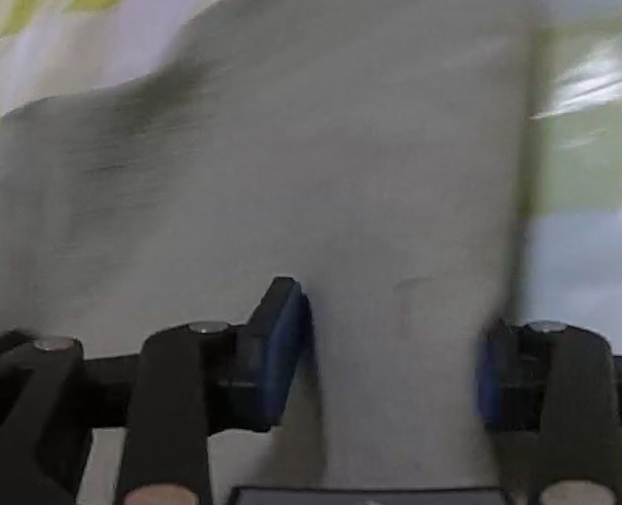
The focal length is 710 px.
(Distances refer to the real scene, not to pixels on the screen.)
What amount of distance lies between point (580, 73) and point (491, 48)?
25 millimetres

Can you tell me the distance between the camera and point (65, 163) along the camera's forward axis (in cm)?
20.6

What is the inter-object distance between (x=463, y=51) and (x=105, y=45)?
0.729 ft

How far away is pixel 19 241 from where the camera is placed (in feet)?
0.708

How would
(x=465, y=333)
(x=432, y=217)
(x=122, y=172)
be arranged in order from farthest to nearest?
(x=122, y=172)
(x=432, y=217)
(x=465, y=333)

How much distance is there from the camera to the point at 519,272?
156 mm

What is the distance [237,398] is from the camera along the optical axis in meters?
0.100

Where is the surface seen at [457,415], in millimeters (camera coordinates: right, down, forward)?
(25, 30, 122)

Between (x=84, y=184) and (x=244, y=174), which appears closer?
(x=244, y=174)

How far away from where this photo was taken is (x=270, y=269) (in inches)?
6.37

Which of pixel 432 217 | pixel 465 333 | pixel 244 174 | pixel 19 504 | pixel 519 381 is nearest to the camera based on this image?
pixel 19 504

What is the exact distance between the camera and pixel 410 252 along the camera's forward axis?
14.4cm

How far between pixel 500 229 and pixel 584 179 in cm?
2.7

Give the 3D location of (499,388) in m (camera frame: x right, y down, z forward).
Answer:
(0.026, 0.020, 0.097)

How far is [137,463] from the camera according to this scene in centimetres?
6.9

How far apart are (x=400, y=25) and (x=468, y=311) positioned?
3.33 inches

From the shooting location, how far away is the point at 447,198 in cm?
15.2

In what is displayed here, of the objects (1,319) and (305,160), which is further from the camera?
(1,319)

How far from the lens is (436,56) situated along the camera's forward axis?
0.170 metres

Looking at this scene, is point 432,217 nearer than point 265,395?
No

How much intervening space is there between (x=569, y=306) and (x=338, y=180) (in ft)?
0.193

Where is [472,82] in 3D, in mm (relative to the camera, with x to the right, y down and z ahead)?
(39, -41, 164)

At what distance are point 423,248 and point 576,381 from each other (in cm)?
6.6
